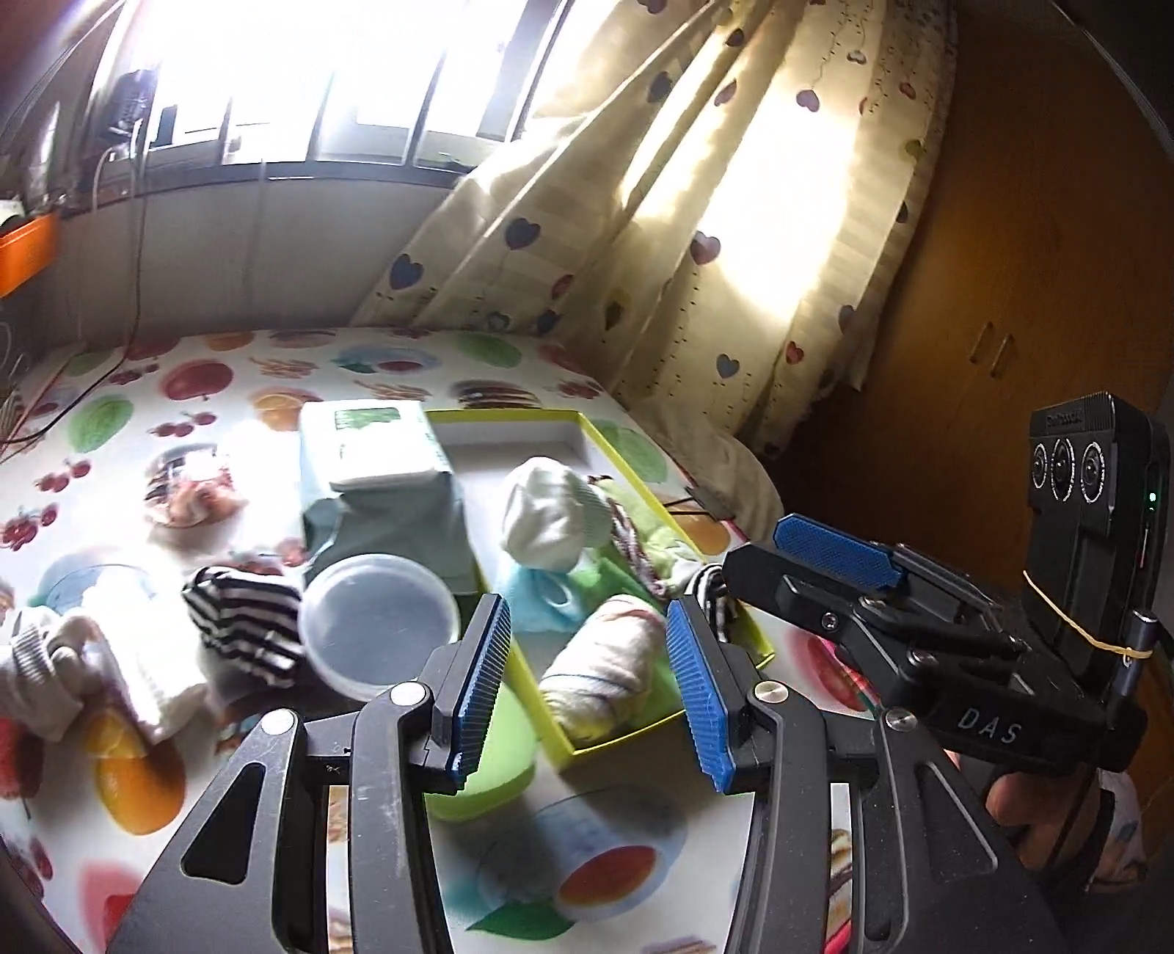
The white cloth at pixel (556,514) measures 64 mm across.
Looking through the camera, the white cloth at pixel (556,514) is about 253 mm away.
